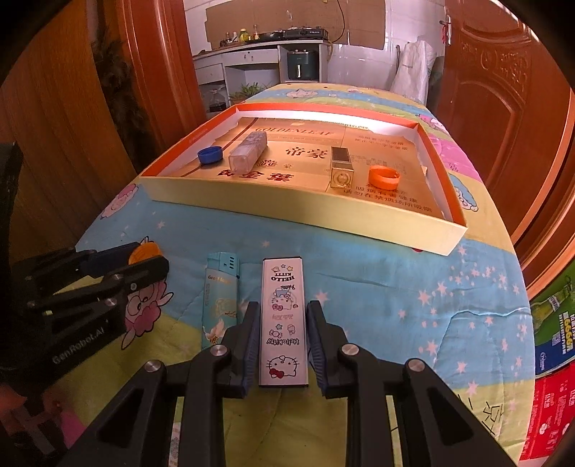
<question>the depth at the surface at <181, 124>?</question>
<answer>about 335 millimetres</answer>
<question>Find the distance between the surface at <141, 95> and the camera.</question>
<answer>about 230 millimetres</answer>
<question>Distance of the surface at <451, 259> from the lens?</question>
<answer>about 140 millimetres</answer>
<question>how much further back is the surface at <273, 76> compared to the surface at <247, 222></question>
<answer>about 1369 millimetres</answer>
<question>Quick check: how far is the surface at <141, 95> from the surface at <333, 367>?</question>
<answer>about 416 millimetres</answer>
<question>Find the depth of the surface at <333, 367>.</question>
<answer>about 70 millimetres</answer>
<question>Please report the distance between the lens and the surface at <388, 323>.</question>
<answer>about 117 millimetres</answer>
